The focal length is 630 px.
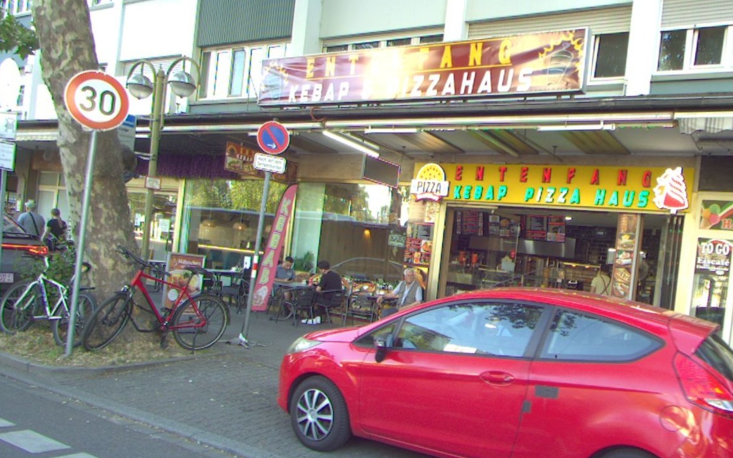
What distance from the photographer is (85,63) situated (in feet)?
24.5

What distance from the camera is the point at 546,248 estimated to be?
49.8ft

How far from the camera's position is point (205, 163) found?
50.6ft

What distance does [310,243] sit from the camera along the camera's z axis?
1375cm

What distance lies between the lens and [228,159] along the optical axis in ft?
49.2

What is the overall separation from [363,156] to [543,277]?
592 cm

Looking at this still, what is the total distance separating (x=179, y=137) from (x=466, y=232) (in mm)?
6474

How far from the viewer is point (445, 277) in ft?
38.0

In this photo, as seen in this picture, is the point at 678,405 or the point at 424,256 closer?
the point at 678,405

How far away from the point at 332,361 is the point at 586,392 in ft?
6.66

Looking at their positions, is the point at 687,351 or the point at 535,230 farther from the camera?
the point at 535,230

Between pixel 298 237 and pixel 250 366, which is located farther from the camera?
pixel 298 237

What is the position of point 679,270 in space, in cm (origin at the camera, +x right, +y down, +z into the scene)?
(452, 55, 848)

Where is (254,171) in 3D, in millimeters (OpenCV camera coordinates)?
(-2107, -1054, 12821)

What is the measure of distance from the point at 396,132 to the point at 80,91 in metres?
4.14

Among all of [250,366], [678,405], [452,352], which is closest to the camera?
[678,405]

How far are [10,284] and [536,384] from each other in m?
8.13

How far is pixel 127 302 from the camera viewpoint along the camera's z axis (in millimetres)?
7543

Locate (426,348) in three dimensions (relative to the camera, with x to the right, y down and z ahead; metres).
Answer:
(0.47, 0.89, 4.77)

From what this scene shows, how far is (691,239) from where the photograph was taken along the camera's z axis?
28.1 feet

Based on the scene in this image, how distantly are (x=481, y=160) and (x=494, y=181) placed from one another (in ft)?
1.53

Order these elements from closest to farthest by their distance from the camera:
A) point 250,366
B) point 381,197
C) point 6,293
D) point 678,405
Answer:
1. point 678,405
2. point 250,366
3. point 6,293
4. point 381,197

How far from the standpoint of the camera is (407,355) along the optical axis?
15.0 feet
